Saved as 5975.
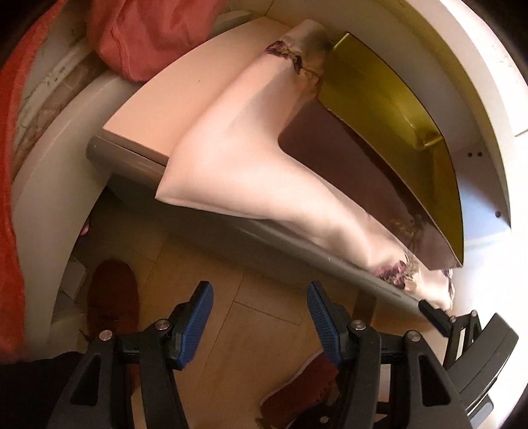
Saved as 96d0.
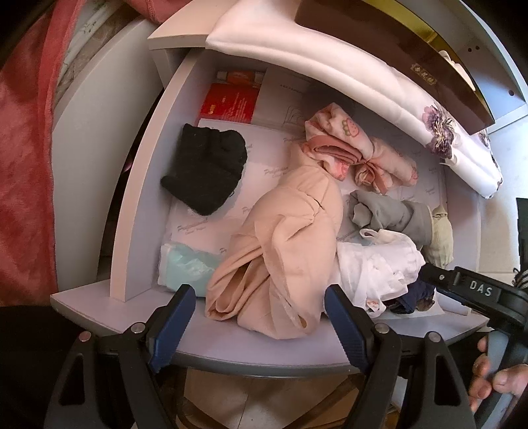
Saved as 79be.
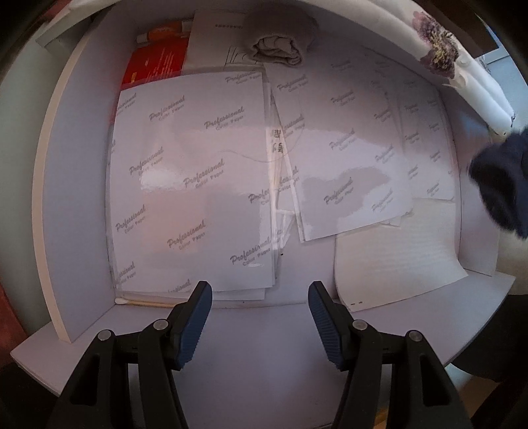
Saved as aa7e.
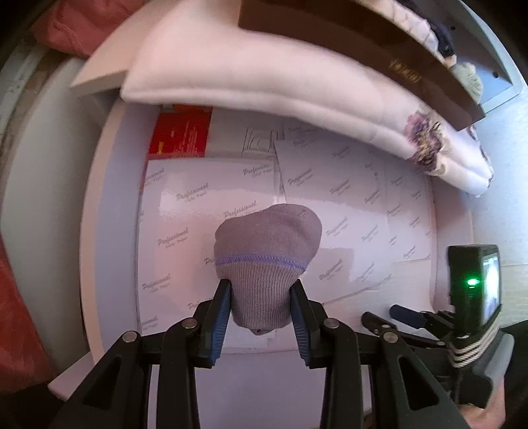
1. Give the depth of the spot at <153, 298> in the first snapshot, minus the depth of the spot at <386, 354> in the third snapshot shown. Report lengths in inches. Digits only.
12.2
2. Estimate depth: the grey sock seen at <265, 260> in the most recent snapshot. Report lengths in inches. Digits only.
4.2
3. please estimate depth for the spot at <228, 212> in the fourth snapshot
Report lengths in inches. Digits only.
8.5
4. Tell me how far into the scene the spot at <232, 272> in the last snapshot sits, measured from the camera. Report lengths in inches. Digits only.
4.4
